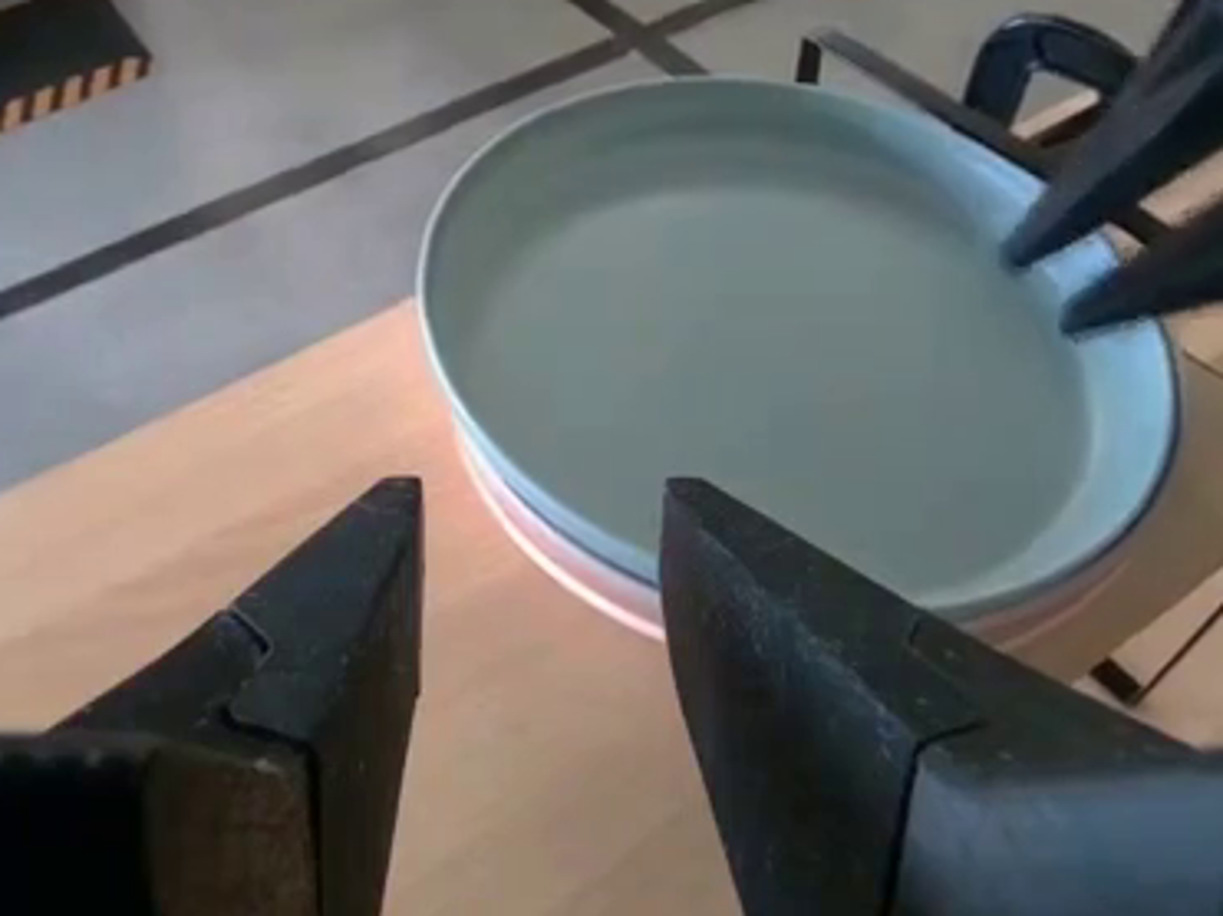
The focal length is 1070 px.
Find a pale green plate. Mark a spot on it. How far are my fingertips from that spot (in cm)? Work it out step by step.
Where the fingertips would meet: pixel (557, 528), depth ≈ 11.0 cm
Pale green plate: pixel (799, 350), depth ≈ 28.9 cm
Ahead = object depth − fingertip depth = 28.9 − 11.0 = 17.9 cm
Right of the fingertips ≈ 8.2 cm
Down from the fingertips ≈ -1.7 cm
Total distance = √(ahead² + right² + down²) = √(17.9² + 8.2² + (-1.7)²) = 19.8 cm
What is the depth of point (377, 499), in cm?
10.0
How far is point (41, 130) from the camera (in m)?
2.209
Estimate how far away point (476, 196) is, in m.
0.300
